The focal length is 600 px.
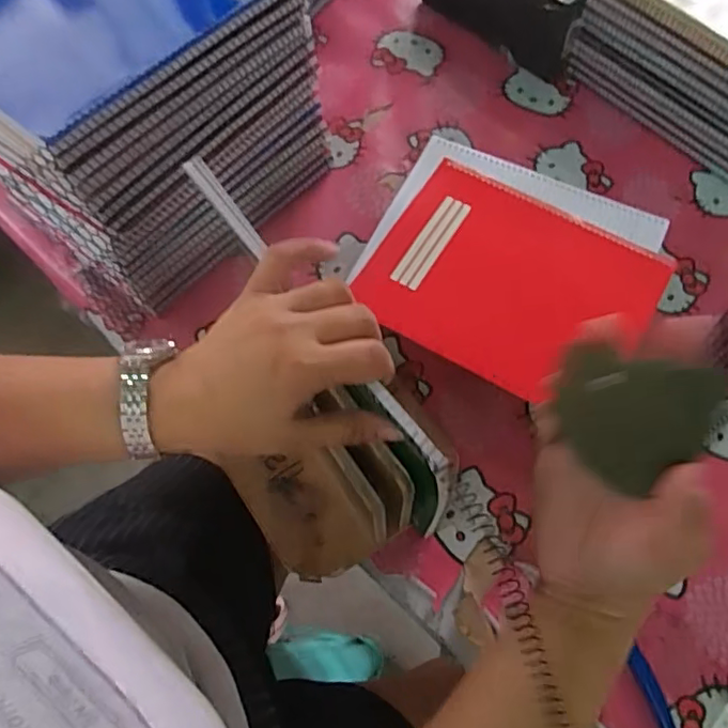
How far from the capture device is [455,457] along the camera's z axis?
1.685 ft

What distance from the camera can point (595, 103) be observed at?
27.29 inches

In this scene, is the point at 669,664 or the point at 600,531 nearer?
the point at 600,531

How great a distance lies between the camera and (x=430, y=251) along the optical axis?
22.32 inches

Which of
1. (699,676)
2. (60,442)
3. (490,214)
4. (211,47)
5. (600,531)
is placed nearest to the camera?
(600,531)

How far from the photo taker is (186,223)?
0.555 m

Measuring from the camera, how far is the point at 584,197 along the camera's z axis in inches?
23.13

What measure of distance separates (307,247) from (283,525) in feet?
0.790

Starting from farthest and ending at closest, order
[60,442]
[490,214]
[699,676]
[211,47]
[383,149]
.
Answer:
[383,149] → [490,214] → [211,47] → [699,676] → [60,442]

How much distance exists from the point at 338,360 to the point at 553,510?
0.148 meters

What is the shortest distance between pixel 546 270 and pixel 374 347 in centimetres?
29.8

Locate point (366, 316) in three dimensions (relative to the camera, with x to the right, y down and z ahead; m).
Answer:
(0.003, -0.023, 0.329)

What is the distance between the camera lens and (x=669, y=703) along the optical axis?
1.339 ft

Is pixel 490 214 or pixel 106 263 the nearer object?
pixel 106 263

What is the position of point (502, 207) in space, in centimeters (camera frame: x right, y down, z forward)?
(13.7, -14.7, 58.9)

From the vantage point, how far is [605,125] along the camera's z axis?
68.0 centimetres

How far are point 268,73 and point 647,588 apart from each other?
494mm

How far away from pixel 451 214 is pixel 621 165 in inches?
8.58

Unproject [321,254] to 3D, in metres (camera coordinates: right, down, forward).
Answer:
(-0.023, -0.060, 0.359)

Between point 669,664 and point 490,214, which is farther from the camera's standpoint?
point 490,214

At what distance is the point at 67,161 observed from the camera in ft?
1.480

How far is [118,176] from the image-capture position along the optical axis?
482mm

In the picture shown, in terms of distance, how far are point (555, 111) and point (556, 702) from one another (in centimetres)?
62.5
